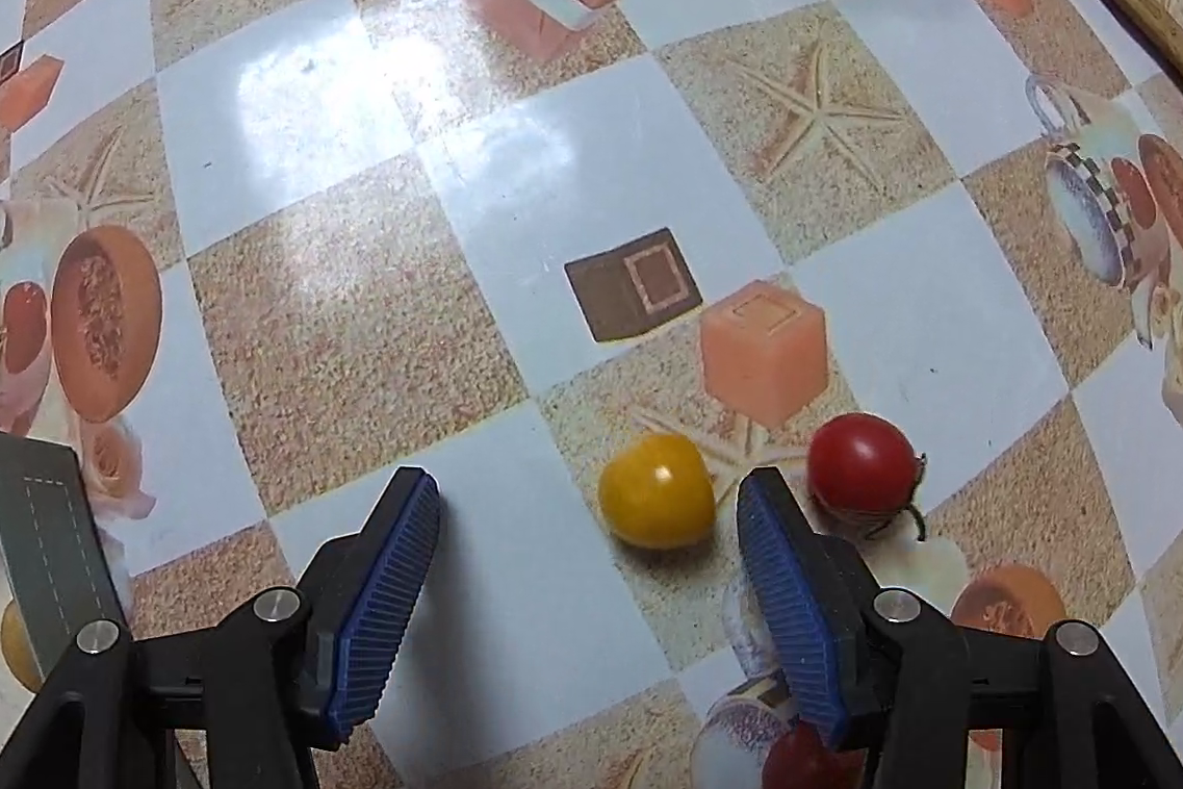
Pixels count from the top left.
Which way does the red cherry tomato near (862, 464) slide in the picture if it's pulled away from the yellow cherry tomato near (657, 490), left or right?
[a] left
[b] right
=> b
If the red cherry tomato near (862, 464) should be pushed toward the yellow cherry tomato near (657, 490), do the fingers go on its right or left side in the camera image?
[a] left
[b] right
=> b
